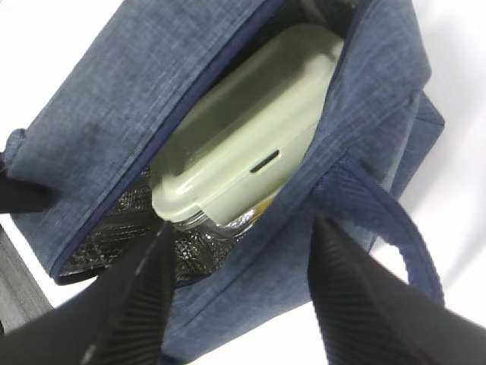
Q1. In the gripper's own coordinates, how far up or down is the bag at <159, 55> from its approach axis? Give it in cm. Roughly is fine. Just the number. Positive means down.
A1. -5

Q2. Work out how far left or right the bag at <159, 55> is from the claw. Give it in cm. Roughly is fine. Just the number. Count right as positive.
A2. -3

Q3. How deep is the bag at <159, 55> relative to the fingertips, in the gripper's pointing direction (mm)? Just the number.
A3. 48

